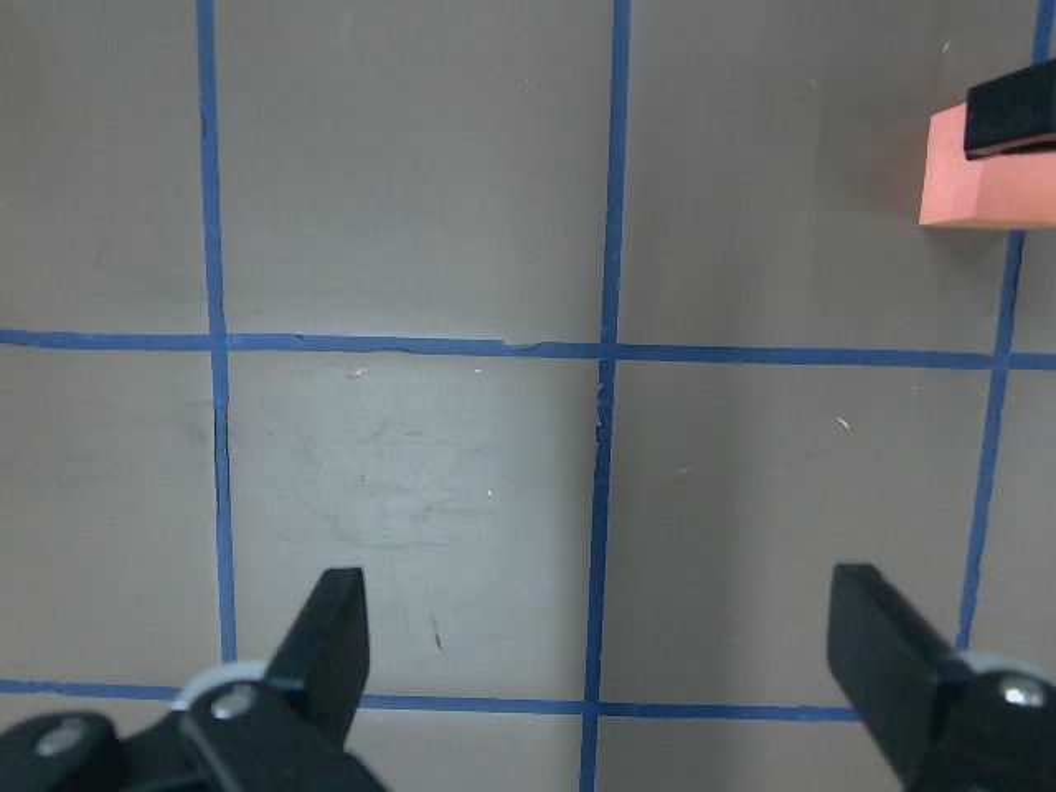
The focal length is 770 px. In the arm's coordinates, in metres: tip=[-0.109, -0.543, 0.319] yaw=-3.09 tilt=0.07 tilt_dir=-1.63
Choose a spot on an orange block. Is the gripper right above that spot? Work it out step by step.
Orange block: at (1007, 190)
Spot straight below the gripper: (568, 383)
Error right in the picture ≈ 0.226 m
Error up in the picture ≈ 0.105 m
Picture right, in the arm's axes = (cos(yaw), sin(yaw)) = (cos(-3.09), sin(-3.09)) = (-0.999, -0.052)
Picture up, in the arm's axes = (-sin(yaw), cos(yaw)) = (0.052, -0.999)
Move = error right × picture right + error up × picture up = 0.226 × (-0.999, -0.052) + 0.105 × (0.052, -0.999) = (-0.220, -0.117) m
Goal = tip + move = (-0.109, -0.543) + (-0.220, -0.117) = (-0.329, -0.660) m
Distance to move = √((-0.220)² + (-0.117)²) = 0.249 m
Lined up (within 0.02 m)? 0.249 ≥ 0.02, so no
